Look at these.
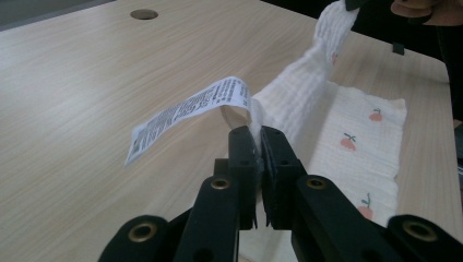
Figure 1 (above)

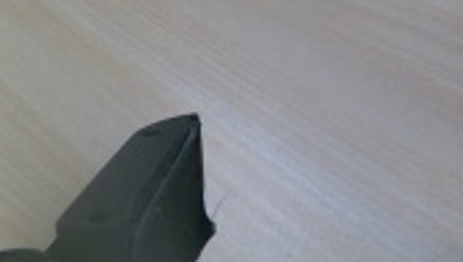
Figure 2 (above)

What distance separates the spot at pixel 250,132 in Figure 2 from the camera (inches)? 6.6
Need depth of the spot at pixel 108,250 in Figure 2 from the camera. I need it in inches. 2.8
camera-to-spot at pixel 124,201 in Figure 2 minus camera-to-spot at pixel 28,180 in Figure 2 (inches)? -4.2
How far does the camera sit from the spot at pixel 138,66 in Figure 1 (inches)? 12.7
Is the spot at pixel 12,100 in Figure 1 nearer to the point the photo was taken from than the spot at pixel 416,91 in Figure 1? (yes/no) yes
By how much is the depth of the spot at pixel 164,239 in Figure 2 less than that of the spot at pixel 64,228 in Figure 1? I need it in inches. 3.7
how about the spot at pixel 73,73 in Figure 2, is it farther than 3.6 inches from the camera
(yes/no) yes
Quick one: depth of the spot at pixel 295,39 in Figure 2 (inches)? 7.3
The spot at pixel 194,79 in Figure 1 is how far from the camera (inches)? 12.5
